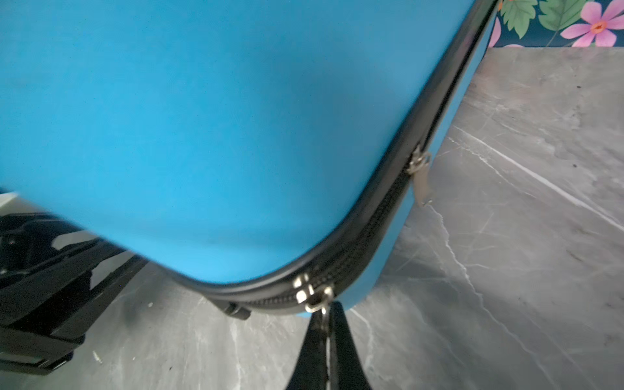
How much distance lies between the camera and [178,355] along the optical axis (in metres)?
0.18

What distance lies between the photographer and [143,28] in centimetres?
3.8

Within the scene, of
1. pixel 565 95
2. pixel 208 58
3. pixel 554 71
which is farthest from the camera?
pixel 554 71

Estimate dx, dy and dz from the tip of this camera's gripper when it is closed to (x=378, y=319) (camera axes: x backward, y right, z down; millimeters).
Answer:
(-65, 39, 39)

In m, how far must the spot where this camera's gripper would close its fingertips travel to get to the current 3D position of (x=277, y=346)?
0.10

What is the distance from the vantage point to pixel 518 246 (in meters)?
0.17

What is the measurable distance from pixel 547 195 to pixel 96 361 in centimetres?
40.9

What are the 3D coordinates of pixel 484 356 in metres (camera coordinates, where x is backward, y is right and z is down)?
(-0.135, 0.097, 0.098)

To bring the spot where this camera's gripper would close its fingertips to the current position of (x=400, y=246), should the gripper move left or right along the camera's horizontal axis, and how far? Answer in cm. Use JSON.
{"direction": "right", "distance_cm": 6.4}

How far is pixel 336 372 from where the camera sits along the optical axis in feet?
0.22

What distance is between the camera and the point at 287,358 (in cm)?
15.9

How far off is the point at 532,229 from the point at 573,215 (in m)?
0.03

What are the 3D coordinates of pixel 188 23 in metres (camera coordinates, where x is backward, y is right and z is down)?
(-0.038, -0.024, -0.027)

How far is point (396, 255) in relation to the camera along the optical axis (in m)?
0.18

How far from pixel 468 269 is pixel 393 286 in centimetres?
5.6

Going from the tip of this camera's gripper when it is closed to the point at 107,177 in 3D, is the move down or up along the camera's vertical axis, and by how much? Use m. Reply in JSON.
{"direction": "up", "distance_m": 0.052}

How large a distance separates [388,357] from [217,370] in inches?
5.02

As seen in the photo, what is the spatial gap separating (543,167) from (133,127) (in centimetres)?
27.7

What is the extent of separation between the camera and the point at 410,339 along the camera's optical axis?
5.85 inches

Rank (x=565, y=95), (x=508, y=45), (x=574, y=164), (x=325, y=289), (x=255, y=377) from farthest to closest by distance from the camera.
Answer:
(x=508, y=45) > (x=565, y=95) > (x=574, y=164) > (x=255, y=377) > (x=325, y=289)

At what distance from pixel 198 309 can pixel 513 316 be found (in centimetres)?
24.5

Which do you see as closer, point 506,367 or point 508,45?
point 506,367

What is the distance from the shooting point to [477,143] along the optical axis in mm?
228

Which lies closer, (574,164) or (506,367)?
(506,367)

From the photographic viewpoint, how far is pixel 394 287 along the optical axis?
0.17 metres

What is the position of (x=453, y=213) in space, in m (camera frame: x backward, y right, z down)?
(-0.192, 0.110, 0.021)

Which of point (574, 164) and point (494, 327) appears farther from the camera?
point (574, 164)
